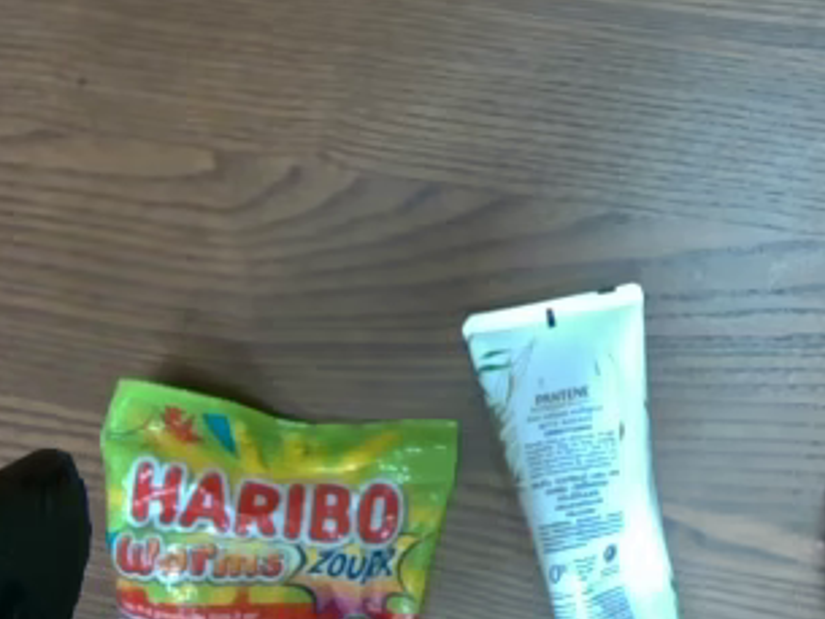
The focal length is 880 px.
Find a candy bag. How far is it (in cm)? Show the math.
Location: (271, 512)
Edges: (109, 529), (439, 529)
Apparent size = 439 - 109 = 330 px
True size: about 12.9 cm
Distance from the camera = focal length * true size / apparent size = 880 * 12.9 / 330 = 34.4 cm
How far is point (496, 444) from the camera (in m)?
0.379
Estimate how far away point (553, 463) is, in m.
0.342
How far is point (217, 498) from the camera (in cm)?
34.4
